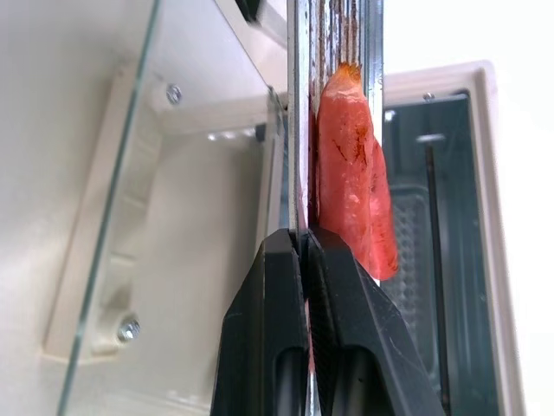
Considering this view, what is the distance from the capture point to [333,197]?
0.098m

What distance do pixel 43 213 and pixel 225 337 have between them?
0.117 meters

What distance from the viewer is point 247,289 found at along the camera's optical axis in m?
0.068

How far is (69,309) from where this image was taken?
0.469 ft

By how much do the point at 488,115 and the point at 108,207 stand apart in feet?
0.784

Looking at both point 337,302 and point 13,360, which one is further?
point 13,360

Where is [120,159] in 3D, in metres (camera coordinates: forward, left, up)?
(0.171, 0.077, 0.024)

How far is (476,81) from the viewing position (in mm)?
235

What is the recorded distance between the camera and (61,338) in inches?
5.48

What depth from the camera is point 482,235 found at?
221 millimetres

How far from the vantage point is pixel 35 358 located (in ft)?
0.430

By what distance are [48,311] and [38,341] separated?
0.012 m

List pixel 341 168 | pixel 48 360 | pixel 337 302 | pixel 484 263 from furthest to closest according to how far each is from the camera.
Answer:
pixel 484 263
pixel 48 360
pixel 341 168
pixel 337 302

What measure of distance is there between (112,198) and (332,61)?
118 millimetres

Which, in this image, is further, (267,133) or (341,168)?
(267,133)

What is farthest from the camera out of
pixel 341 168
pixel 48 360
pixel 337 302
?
pixel 48 360

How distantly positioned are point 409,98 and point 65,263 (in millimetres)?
253

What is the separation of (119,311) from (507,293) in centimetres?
21.9

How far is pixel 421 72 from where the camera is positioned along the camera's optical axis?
0.257m

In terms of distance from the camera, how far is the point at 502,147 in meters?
0.221

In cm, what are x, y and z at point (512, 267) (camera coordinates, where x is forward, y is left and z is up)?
(20.7, -14.7, -3.6)

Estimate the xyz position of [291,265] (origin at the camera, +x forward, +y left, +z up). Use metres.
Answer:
(0.072, -0.004, -0.012)

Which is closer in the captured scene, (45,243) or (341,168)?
(341,168)
